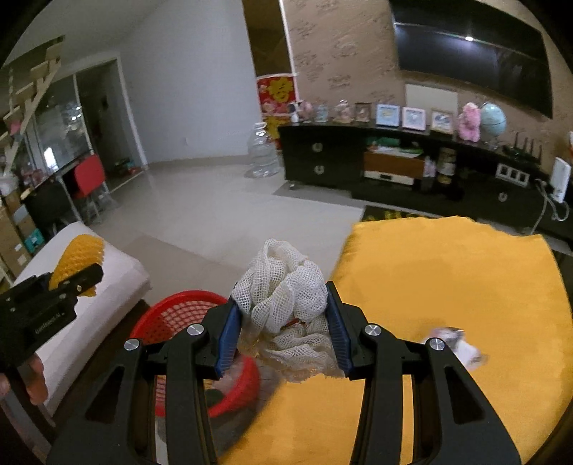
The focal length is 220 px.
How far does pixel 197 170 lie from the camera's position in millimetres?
2194

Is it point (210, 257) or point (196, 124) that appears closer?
point (210, 257)

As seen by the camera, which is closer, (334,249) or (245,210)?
(334,249)

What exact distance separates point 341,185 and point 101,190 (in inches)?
110.23

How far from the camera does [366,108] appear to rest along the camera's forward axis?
984 mm

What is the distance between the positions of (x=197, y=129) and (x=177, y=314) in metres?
2.297

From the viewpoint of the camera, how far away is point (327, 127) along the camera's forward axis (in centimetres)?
107.3

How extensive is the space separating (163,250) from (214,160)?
4.532 feet

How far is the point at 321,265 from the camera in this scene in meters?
0.881

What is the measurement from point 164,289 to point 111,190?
9.455ft

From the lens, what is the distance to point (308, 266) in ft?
0.342

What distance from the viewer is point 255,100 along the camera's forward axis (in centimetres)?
159.8

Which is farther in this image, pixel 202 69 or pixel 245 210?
pixel 202 69

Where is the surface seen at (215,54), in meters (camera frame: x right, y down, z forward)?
(-0.632, -1.636, 1.419)

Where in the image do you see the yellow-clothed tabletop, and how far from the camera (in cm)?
(448, 279), 28.2 cm

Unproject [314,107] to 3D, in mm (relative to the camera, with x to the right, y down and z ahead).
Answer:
(179, -772, 1170)

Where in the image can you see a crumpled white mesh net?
(287, 297)

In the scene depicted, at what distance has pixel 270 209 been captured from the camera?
4.234ft

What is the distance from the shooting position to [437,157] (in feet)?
3.379
